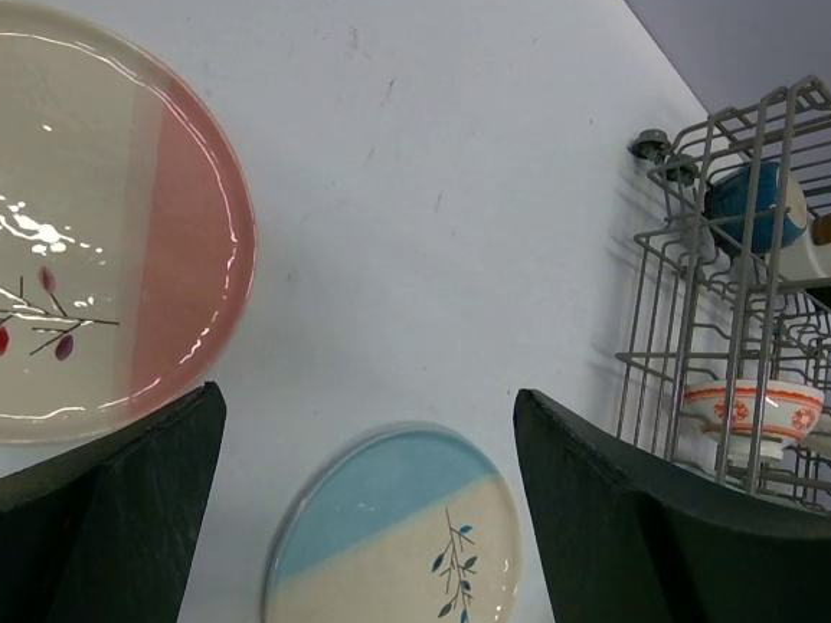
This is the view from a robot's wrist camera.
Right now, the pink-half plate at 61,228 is 213 millimeters from the gripper tips.
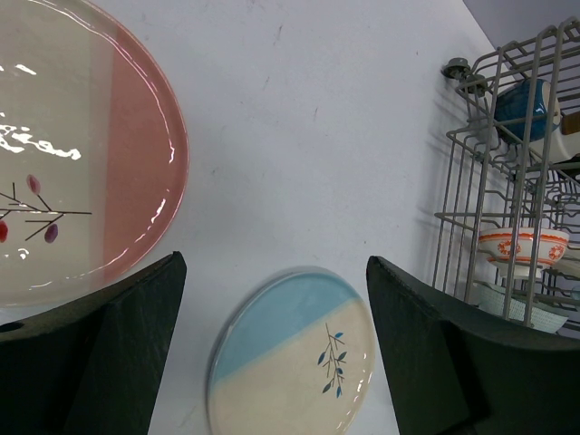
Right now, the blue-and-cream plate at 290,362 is 252 millimeters from the gripper tips.
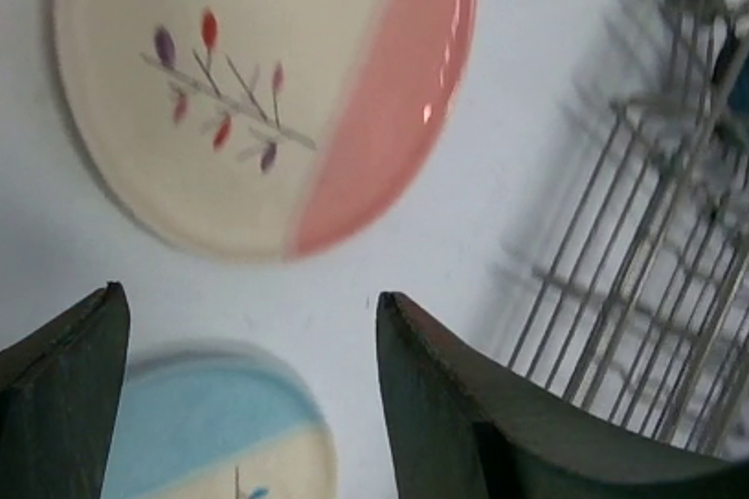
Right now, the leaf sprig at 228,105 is 150 millimeters from the gripper tips.
